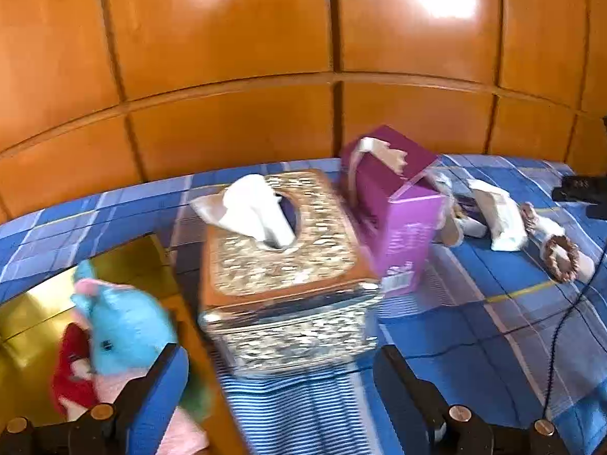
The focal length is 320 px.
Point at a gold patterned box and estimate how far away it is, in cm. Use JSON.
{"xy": [295, 306], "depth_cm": 19.3}
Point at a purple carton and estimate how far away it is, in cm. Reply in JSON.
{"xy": [395, 208], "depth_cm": 23.6}
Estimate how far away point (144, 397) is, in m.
0.078
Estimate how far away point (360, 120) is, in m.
0.555
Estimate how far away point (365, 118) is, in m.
0.551
